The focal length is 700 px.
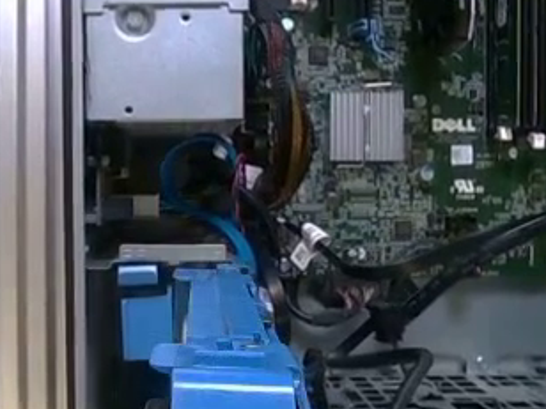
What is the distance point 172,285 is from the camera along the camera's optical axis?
285 mm

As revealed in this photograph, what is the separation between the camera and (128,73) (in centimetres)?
27.3

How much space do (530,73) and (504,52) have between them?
0.92 inches

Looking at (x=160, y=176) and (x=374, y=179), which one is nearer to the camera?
(x=160, y=176)

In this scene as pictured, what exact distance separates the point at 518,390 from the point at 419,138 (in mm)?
156

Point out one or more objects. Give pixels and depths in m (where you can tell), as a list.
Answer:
- disk (236, 365)
- motherboard (449, 45): 0.382 m

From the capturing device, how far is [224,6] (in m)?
0.278

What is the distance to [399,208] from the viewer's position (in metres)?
0.440

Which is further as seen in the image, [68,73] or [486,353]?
[486,353]

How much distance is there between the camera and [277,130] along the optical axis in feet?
1.179

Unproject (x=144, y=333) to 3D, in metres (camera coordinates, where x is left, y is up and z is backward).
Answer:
(0.053, -0.053, -0.285)

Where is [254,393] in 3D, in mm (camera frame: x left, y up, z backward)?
(3, -31, -116)

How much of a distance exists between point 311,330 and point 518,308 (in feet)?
0.435

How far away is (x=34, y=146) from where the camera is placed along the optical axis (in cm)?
42.7

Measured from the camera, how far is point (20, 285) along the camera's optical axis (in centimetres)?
42.7

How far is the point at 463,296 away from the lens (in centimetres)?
46.2

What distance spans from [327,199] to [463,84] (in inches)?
4.22

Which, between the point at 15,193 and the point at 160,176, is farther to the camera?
the point at 15,193
